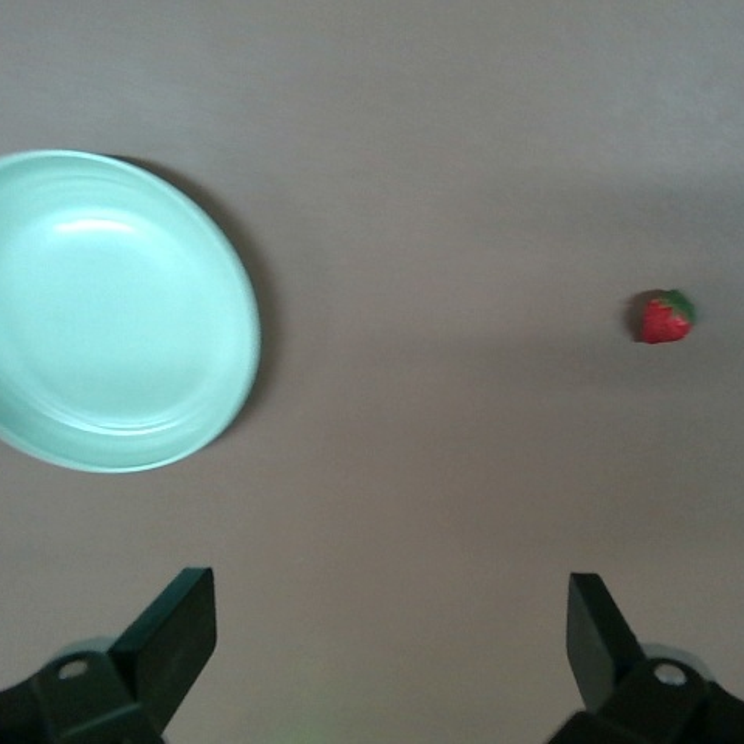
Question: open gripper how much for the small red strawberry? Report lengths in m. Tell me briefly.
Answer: About 0.030 m across.

